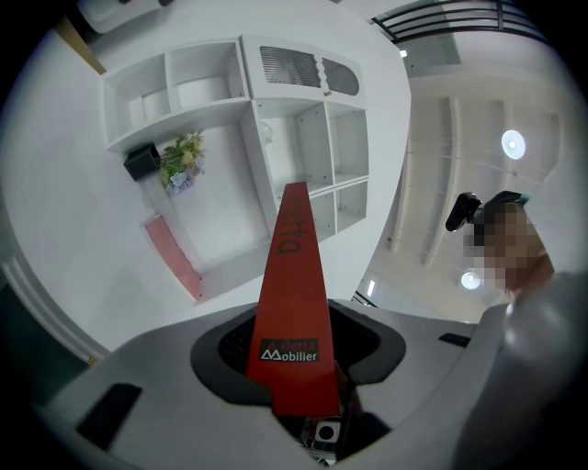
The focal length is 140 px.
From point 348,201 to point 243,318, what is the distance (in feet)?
3.354

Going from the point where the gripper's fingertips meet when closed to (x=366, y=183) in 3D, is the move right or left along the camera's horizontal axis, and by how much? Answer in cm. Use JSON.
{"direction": "right", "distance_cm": 43.2}

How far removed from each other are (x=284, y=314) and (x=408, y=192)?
17.314ft

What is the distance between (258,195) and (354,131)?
2.247ft

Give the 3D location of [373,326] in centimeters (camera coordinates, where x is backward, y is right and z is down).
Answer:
(-6.3, 4.4, 5.2)

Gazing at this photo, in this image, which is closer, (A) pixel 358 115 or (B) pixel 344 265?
(A) pixel 358 115

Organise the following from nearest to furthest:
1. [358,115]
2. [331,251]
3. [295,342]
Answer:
[295,342] < [358,115] < [331,251]

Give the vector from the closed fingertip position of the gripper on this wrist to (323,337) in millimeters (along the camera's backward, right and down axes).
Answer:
(41, 9, 8)

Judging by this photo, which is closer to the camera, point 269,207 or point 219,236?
point 269,207

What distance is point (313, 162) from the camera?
0.690 metres

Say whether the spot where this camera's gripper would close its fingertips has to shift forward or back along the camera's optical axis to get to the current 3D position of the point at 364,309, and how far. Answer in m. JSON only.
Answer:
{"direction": "back", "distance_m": 0.027}

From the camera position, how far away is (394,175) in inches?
55.70

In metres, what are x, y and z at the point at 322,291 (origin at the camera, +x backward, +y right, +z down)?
(-0.095, 0.019, 0.042)

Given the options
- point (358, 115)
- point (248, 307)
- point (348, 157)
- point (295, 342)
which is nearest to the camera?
point (295, 342)

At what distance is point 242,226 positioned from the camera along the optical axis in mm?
741

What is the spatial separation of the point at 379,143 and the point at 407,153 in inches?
143.57

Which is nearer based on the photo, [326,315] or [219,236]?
[326,315]

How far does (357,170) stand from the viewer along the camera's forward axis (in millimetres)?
799

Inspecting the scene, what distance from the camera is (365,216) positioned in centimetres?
89.1

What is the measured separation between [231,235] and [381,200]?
155.5 centimetres

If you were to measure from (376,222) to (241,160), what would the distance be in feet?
5.096

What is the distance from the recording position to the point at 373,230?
1557 millimetres

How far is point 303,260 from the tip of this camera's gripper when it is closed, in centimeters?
3.1

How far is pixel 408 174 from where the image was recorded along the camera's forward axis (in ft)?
11.207

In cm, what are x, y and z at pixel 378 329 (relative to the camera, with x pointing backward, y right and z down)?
(-6.0, 4.6, 5.3)

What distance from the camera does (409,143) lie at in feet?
9.548

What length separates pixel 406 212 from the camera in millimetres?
3935
